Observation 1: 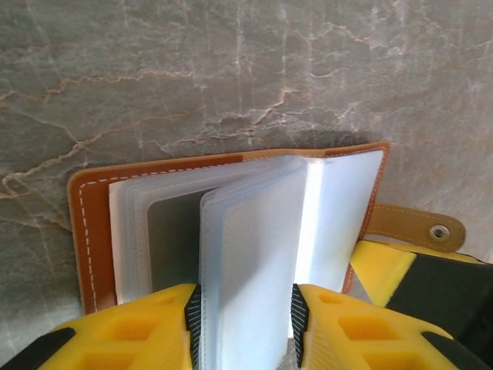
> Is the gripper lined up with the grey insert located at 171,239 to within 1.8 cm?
No.
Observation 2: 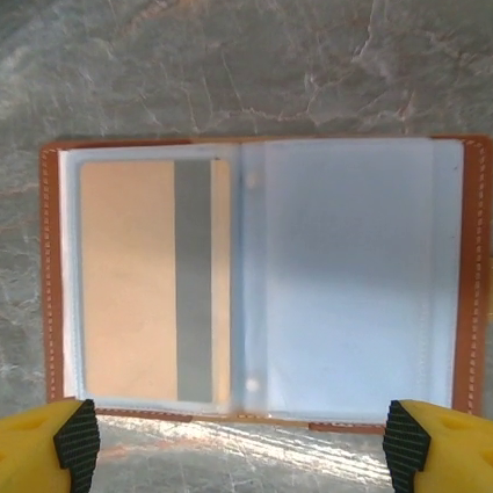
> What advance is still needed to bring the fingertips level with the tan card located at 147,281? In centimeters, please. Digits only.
7.2
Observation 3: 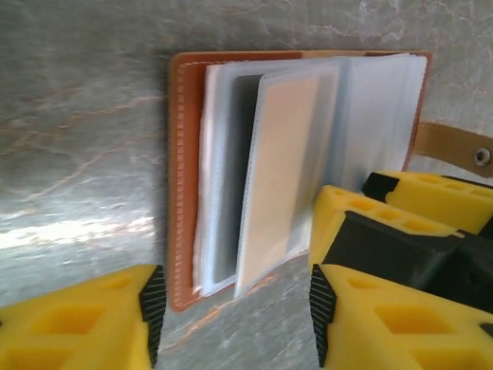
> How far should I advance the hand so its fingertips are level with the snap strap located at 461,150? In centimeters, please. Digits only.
11.5
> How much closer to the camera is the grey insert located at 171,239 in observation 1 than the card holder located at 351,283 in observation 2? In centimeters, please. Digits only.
6.7
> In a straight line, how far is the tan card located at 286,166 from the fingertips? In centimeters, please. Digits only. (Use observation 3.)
6.9
